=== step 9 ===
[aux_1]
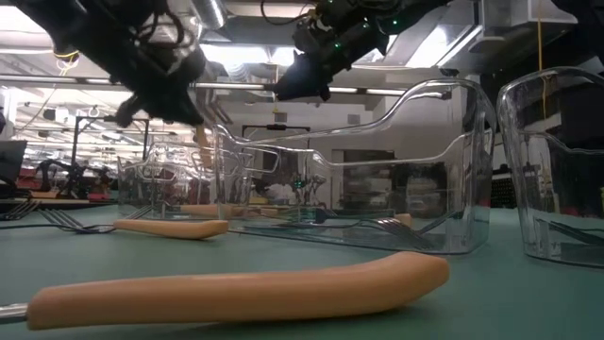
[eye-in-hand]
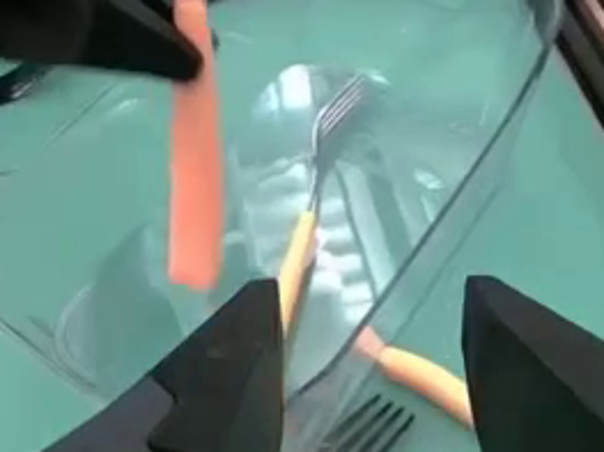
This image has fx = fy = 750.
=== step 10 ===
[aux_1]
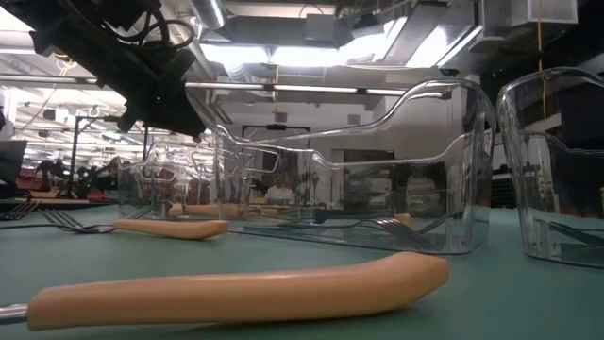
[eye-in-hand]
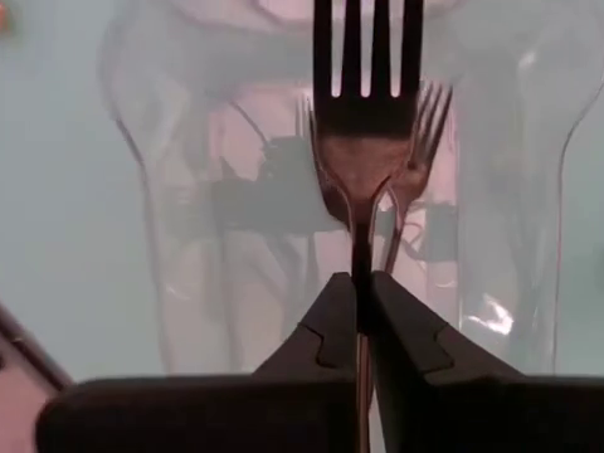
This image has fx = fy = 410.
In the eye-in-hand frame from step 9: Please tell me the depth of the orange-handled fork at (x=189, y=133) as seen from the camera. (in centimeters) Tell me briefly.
Approximately 24.4 cm.
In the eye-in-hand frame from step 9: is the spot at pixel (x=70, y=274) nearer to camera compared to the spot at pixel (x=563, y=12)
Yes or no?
Yes.
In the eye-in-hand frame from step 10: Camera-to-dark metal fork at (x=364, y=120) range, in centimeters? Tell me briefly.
It's 10.0 cm away.
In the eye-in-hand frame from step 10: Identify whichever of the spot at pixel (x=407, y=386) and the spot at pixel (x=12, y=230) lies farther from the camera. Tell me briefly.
My answer is the spot at pixel (x=12, y=230).
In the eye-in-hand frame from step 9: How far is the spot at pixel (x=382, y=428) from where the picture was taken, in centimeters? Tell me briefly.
That's 32.4 cm.
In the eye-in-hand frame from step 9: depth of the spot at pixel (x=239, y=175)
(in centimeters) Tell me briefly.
Somewhere near 41.3 cm.
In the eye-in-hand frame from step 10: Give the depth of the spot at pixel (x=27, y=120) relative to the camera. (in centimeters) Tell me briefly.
The depth is 23.9 cm.
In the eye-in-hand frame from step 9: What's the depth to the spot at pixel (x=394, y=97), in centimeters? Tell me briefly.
43.5 cm from the camera.
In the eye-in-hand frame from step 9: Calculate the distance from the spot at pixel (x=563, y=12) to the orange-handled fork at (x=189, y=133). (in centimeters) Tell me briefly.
roughly 30.1 cm
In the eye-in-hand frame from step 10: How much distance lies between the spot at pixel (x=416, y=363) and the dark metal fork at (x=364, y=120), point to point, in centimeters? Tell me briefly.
Approximately 6.1 cm.
